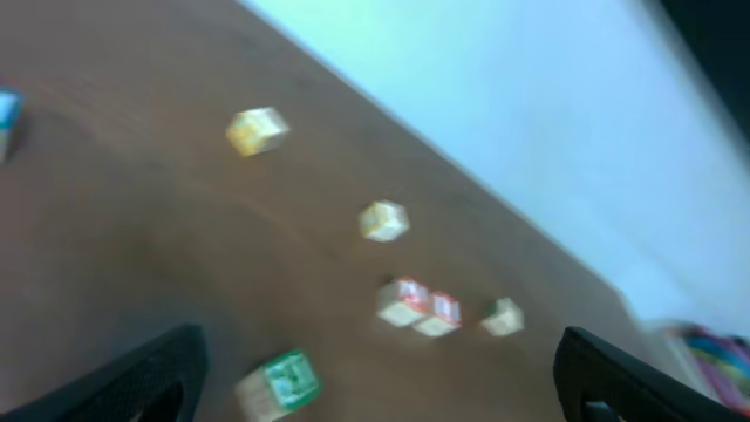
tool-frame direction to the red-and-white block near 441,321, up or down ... Down.
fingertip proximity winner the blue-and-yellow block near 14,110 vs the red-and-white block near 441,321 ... The blue-and-yellow block.
